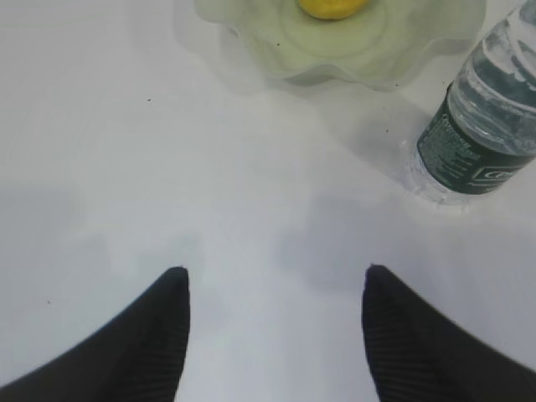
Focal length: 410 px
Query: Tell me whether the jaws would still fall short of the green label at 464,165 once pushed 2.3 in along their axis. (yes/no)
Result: Yes.
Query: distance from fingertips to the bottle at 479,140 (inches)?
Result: 6.0 in.
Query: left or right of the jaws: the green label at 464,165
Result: Right.
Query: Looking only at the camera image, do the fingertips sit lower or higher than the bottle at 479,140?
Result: Lower.
